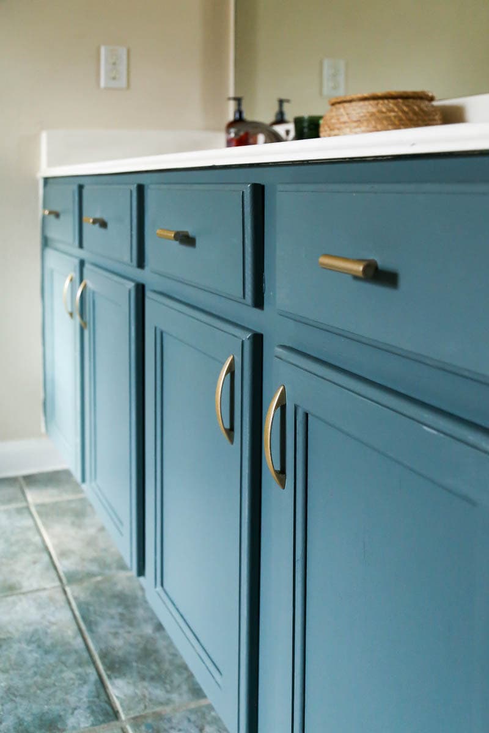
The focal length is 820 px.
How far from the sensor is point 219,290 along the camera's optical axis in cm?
114

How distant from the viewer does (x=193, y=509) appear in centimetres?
128

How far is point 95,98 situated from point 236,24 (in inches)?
19.1

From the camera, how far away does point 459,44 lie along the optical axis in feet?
4.88

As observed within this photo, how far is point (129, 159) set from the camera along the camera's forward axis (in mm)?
1550

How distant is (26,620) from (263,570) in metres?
0.83

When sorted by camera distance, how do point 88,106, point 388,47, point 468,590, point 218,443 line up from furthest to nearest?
1. point 88,106
2. point 388,47
3. point 218,443
4. point 468,590

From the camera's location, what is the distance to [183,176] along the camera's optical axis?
1.28 m

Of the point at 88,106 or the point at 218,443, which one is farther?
the point at 88,106

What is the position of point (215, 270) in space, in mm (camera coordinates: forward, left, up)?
(1146, 41, 134)

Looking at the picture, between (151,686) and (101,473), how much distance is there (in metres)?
0.58

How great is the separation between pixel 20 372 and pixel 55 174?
643mm

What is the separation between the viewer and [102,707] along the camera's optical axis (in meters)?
1.41

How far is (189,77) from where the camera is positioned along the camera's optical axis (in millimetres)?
2557

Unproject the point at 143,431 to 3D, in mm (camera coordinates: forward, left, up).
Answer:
(1561, 191, -124)

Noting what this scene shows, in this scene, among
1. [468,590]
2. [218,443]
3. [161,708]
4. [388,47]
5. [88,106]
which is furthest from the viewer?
[88,106]

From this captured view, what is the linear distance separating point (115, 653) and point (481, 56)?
1.29 metres

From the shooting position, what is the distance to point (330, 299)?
0.83 m

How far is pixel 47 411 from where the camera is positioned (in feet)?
8.35

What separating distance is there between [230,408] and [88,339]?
952 millimetres

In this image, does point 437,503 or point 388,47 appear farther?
point 388,47

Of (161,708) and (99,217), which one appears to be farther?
(99,217)

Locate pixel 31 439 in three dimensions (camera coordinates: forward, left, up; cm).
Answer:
(260, 67, -23)
